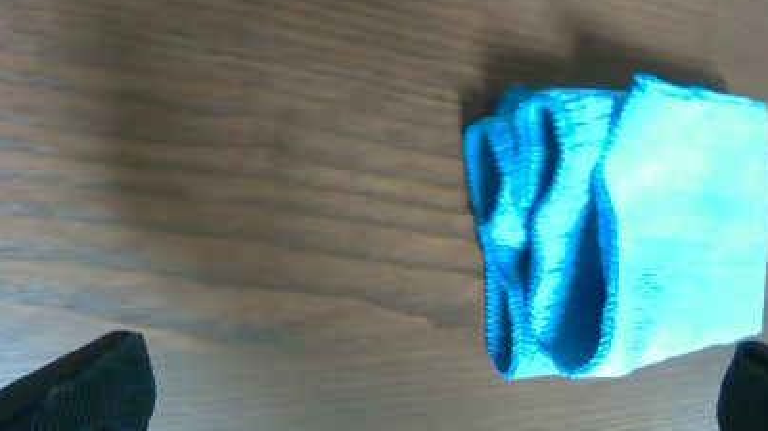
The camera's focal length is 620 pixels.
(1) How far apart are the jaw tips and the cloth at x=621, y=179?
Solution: The cloth at x=621, y=179 is 16.9 centimetres away.
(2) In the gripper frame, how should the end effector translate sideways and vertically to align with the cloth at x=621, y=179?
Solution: Move the gripper 7.5 centimetres right and 4.7 centimetres down.
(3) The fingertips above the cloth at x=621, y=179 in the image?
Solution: No.
